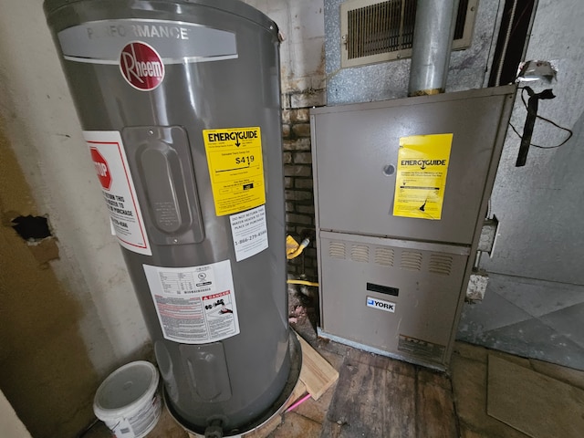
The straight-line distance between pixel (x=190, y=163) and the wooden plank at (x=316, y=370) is 68.0 cm.
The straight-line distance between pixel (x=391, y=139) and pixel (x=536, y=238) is 50.7 cm.
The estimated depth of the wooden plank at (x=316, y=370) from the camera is 82.8 cm.
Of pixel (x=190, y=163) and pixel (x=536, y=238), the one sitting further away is pixel (x=536, y=238).
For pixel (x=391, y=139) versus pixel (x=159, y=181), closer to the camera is pixel (x=159, y=181).
